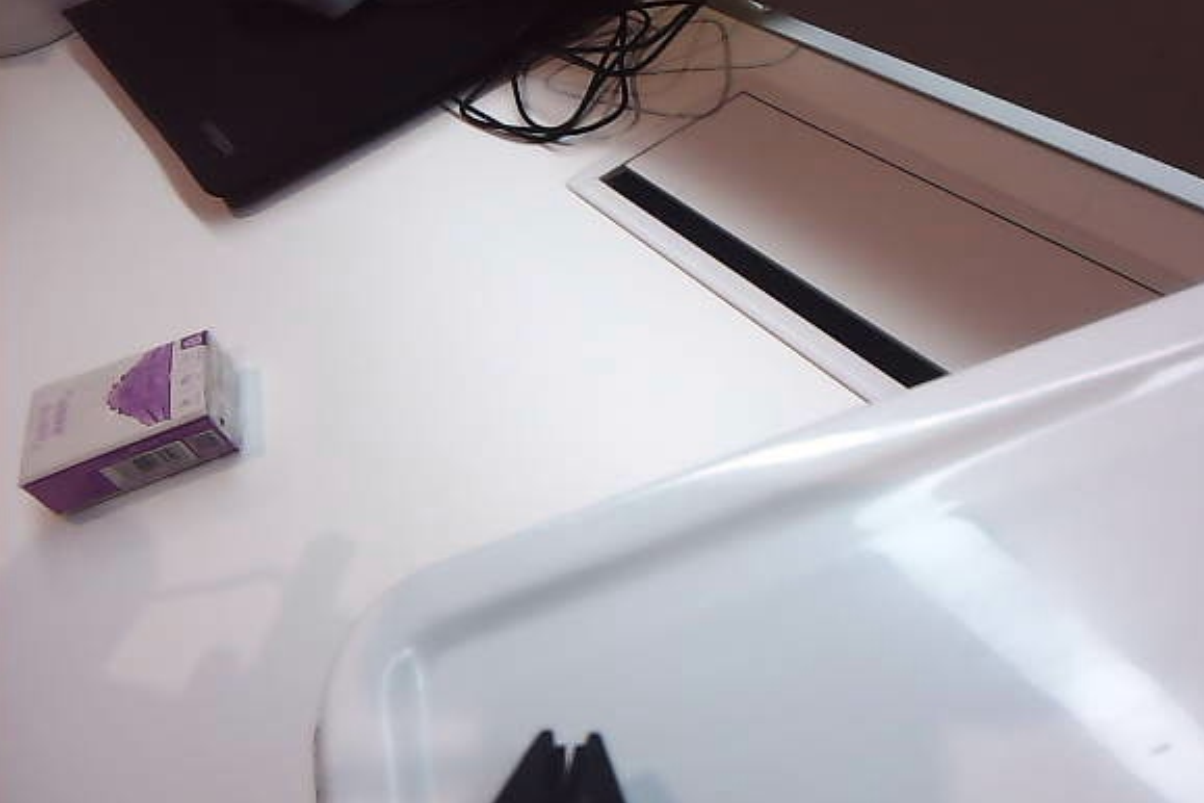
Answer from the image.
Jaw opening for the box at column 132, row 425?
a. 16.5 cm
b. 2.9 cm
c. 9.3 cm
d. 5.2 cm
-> d. 5.2 cm
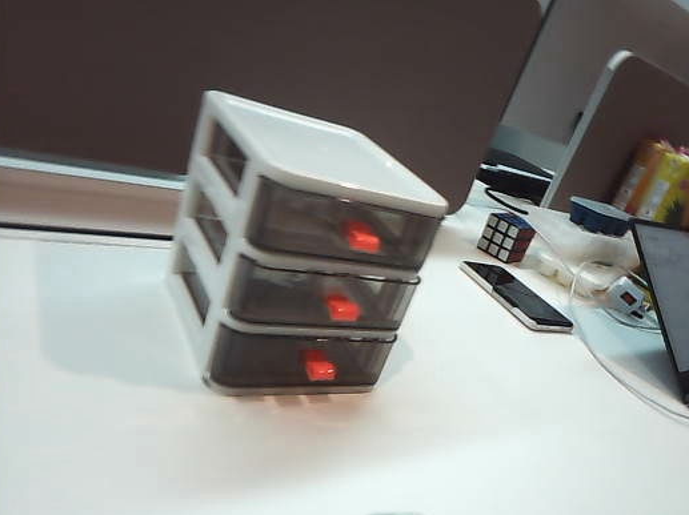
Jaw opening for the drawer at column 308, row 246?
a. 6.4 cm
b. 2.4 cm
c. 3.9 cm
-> c. 3.9 cm
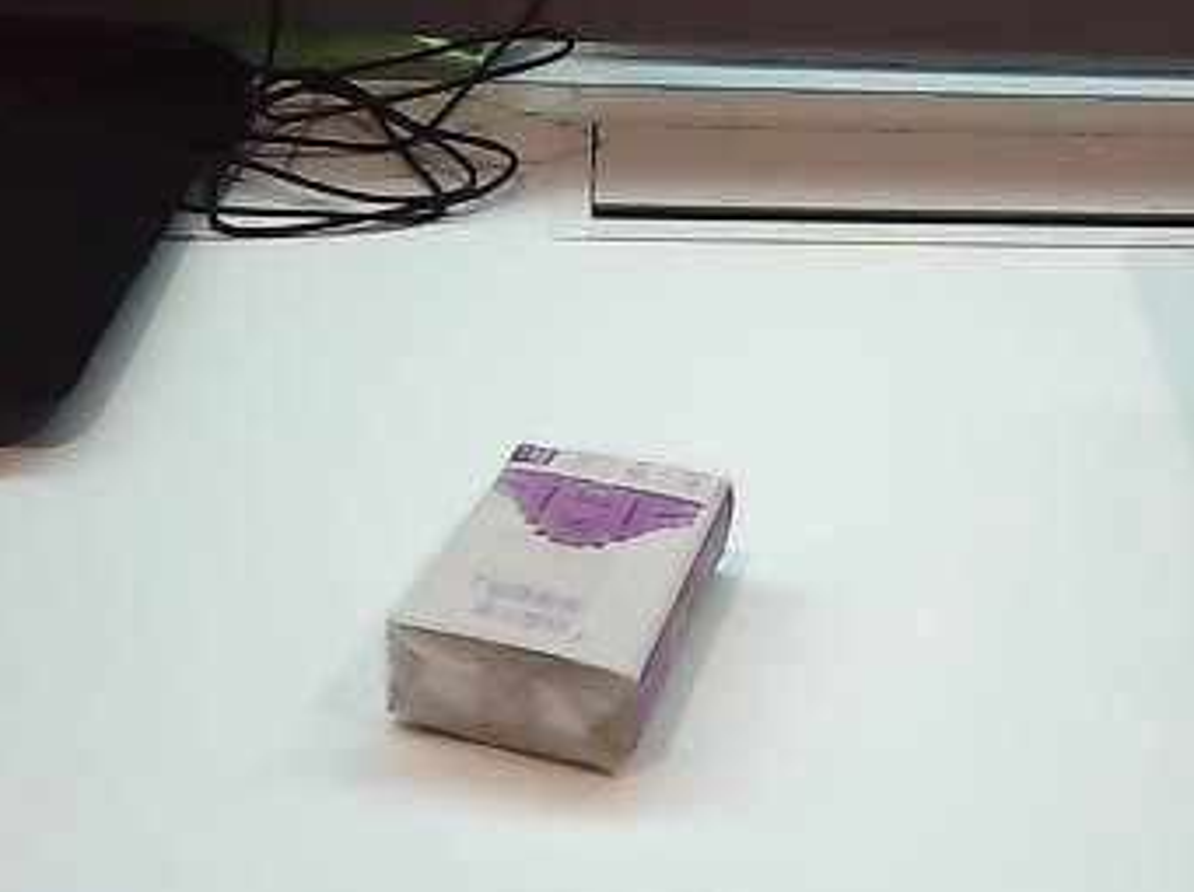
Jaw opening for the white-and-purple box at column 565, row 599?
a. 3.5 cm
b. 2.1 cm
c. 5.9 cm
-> c. 5.9 cm
